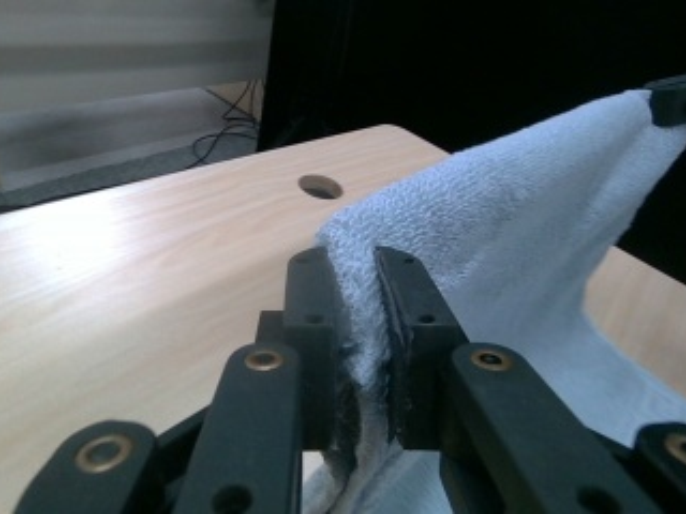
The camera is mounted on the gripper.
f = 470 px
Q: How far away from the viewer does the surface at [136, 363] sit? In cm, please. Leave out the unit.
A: 27.7
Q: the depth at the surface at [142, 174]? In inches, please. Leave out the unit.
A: 63.0
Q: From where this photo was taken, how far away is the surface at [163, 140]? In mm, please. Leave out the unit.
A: 1807
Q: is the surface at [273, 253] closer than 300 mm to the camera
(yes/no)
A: no
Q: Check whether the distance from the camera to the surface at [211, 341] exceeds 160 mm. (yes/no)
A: yes
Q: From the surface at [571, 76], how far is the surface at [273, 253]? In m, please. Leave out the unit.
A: 0.940
